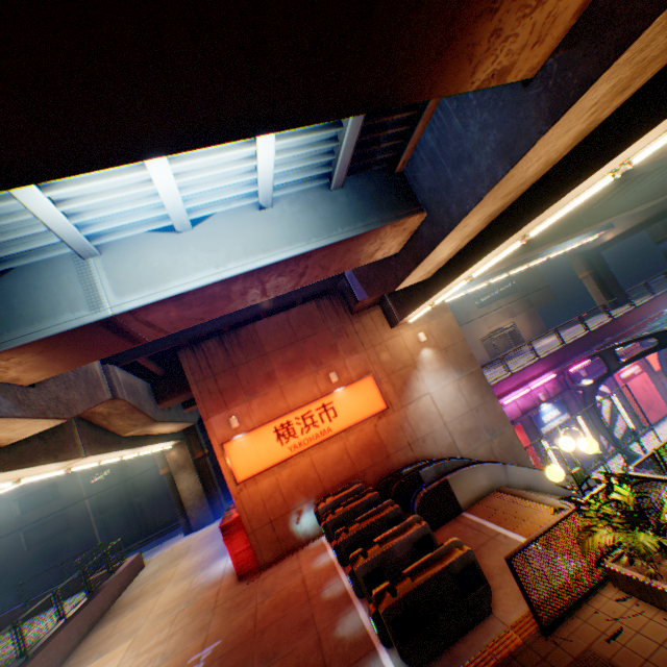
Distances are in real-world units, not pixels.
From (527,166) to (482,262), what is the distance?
144 inches

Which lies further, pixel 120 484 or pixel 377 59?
pixel 120 484

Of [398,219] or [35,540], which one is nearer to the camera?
[398,219]

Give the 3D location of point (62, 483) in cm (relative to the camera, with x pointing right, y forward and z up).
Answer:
(-2595, 3188, -1429)

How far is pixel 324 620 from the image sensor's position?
7770mm

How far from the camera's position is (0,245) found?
5668 mm

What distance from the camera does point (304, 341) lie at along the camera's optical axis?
14.6m

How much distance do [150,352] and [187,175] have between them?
9529 millimetres

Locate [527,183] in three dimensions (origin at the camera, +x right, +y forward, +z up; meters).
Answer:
(3.98, 6.84, 3.07)

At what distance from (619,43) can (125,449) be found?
18.0 meters

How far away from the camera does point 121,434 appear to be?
14.3 meters

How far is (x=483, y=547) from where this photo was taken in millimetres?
7723

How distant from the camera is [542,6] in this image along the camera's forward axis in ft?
12.7

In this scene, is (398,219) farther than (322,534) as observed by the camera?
No

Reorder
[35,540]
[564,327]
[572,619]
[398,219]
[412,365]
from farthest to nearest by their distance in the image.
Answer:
[564,327] → [35,540] → [412,365] → [398,219] → [572,619]

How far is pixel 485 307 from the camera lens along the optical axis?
1833 inches

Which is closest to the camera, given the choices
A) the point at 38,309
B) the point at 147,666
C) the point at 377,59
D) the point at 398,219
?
the point at 377,59

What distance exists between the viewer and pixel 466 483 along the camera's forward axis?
9.94 m

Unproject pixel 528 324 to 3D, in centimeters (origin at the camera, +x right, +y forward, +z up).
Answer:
(2769, 4725, 126)

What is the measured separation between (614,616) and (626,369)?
2391cm

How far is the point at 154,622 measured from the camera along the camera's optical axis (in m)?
11.9

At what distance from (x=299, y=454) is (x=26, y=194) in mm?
11480

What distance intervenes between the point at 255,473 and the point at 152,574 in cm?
1134
